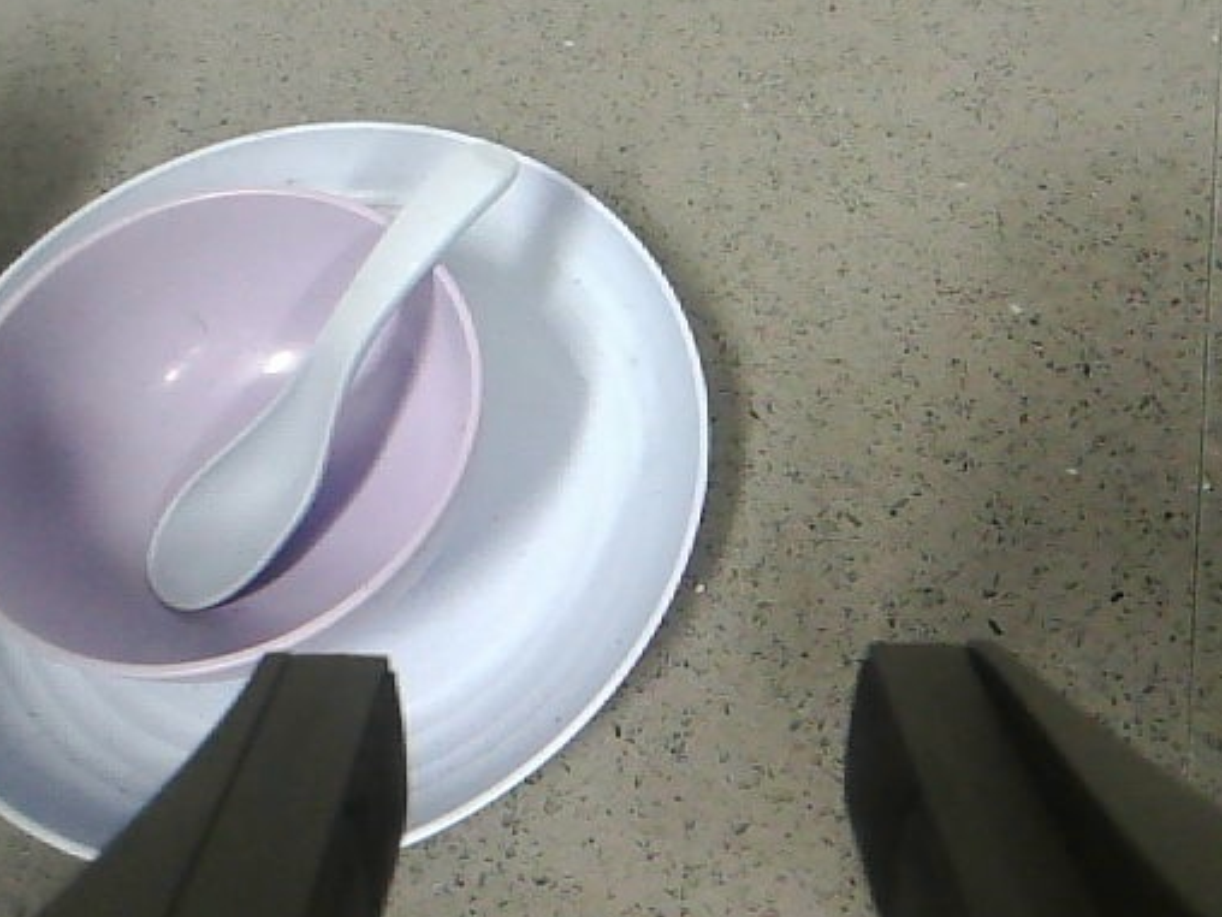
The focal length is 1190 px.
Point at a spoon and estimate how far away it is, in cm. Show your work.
Position in the image: (224, 525)
Edges: (163, 602), (513, 158)
Apparent span = sqrt((513 - 163)^2 + (602 - 158)^2) = 565 px
Physical span ≈ 15.1 cm
Distance from the camera = focal length * physical span / apparent span = 1190 * 15.1 / 565 = 31.8 cm
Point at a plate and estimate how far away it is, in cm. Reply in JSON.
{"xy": [535, 598], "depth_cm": 32.3}
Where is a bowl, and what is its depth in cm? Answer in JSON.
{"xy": [119, 369], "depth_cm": 33.9}
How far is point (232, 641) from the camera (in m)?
0.31
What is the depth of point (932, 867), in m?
0.09
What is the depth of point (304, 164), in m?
0.38
